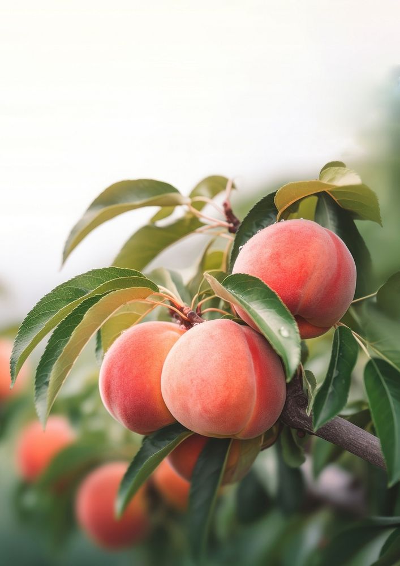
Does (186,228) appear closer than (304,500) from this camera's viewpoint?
Yes

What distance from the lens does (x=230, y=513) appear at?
3.35 ft

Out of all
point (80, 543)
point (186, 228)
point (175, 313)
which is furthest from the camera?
point (80, 543)

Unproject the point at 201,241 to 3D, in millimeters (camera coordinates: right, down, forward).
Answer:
(3, -76, 1001)

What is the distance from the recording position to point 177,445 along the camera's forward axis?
0.54 m

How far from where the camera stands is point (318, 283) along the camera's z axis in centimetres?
44

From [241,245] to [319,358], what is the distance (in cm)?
42

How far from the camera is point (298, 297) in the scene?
17.3 inches

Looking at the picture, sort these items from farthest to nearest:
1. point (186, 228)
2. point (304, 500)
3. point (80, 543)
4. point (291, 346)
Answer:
point (80, 543) > point (304, 500) > point (186, 228) > point (291, 346)

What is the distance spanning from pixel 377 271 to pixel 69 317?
0.46 meters

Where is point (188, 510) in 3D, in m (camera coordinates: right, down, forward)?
(-0.01, 0.25, 0.60)

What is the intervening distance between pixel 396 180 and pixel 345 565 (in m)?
0.45

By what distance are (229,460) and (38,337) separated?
0.23m

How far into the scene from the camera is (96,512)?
0.90 meters

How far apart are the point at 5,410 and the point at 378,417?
98cm

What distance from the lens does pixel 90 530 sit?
0.93m

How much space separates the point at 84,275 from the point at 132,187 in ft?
0.51

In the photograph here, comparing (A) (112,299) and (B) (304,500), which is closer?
(A) (112,299)

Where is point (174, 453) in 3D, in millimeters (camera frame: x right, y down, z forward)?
(-26, 175, 564)

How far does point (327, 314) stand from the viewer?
18.0 inches

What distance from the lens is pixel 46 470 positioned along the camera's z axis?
2.95 feet

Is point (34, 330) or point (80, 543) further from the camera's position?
point (80, 543)

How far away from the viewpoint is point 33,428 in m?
1.18
